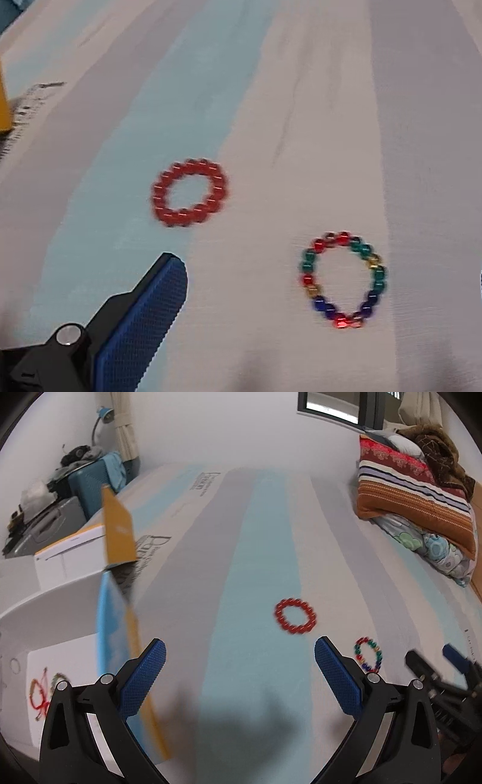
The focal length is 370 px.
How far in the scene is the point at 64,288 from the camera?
0.282 meters

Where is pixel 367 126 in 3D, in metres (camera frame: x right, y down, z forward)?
(0.117, -0.064, 0.322)

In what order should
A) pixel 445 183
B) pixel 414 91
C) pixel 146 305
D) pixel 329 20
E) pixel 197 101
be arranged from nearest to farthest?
1. pixel 146 305
2. pixel 445 183
3. pixel 414 91
4. pixel 197 101
5. pixel 329 20

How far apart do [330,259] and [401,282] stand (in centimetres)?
5.2

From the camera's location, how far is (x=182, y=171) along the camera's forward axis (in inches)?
13.19

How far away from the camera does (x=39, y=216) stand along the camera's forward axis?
34.5 cm

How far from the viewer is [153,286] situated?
9.9cm

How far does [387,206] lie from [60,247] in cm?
28.8

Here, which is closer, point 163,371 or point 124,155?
point 163,371

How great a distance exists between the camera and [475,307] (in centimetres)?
19.4

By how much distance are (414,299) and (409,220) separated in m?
0.064

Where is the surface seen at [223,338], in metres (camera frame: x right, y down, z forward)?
(-0.015, 0.093, 0.231)

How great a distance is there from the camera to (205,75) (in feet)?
1.444

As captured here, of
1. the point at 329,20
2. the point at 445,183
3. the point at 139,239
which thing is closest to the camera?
the point at 445,183

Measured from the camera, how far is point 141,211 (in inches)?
12.54

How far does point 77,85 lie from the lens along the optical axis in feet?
1.686

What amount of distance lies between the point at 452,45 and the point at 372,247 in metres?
0.319

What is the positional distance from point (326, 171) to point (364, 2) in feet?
1.185

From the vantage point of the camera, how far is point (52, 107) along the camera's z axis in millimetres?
490

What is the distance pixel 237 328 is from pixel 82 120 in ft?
1.120

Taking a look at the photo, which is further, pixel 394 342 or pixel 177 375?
pixel 177 375

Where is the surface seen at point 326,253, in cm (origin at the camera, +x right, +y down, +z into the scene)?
(5.9, 4.0, 25.1)

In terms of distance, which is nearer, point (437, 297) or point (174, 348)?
point (437, 297)
